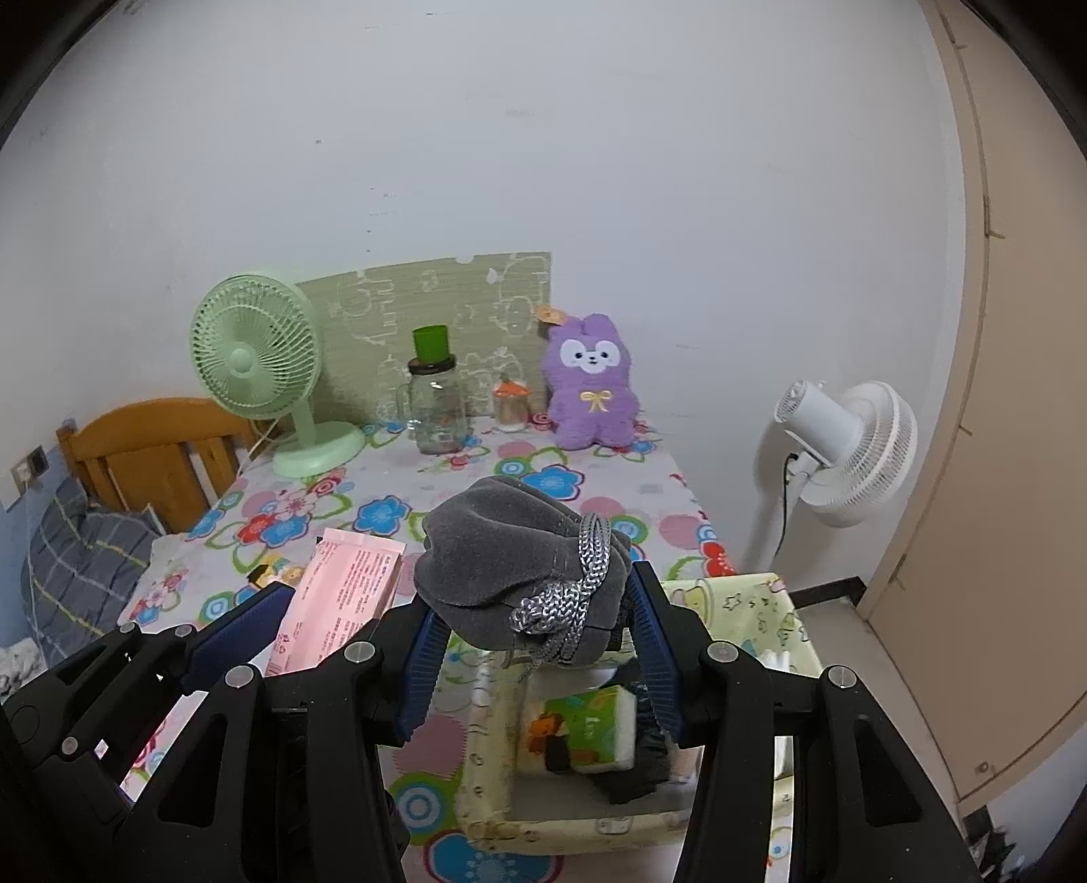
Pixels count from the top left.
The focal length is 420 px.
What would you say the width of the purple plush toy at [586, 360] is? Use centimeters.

12.0 cm.

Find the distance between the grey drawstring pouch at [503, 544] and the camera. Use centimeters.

9.4 cm.

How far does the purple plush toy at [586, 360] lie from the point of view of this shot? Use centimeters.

60.7 cm.

